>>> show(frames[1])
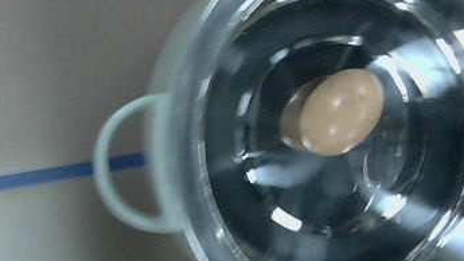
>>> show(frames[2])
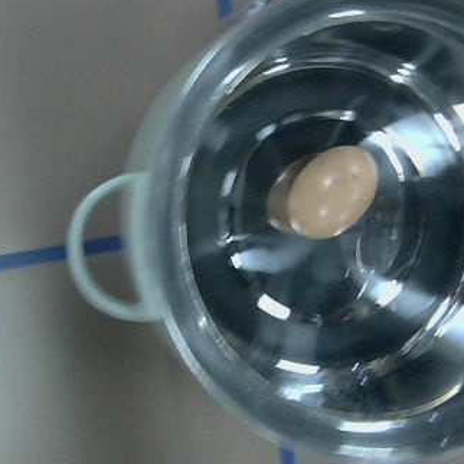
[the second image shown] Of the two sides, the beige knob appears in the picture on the right.
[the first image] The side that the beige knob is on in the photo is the right.
